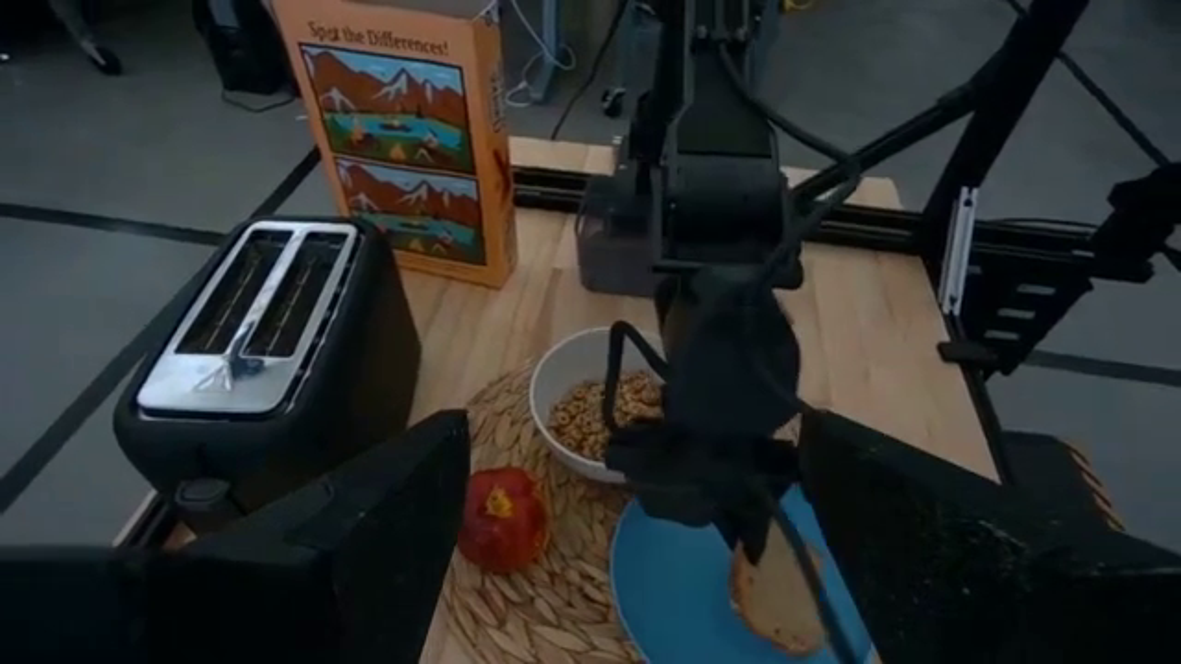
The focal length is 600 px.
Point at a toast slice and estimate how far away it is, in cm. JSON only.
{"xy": [772, 600], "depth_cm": 42.9}
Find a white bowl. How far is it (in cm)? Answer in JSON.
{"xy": [572, 366], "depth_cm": 57.1}
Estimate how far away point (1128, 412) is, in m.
1.747
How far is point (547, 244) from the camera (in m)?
0.788
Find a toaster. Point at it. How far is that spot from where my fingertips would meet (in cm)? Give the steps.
Where the fingertips would meet: pixel (650, 442), depth ≈ 11.0 cm
Toaster: pixel (268, 393), depth ≈ 38.0 cm
Forward = object depth − fingertip depth = 38.0 − 11.0 = 27.0 cm
Right of the fingertips ≈ -21.8 cm
Down from the fingertips ≈ 1.7 cm
Total distance = √(forward² + right² + down²) = √(27.0² + (-21.8)² + 1.7²) = 34.7 cm
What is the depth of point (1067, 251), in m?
0.795
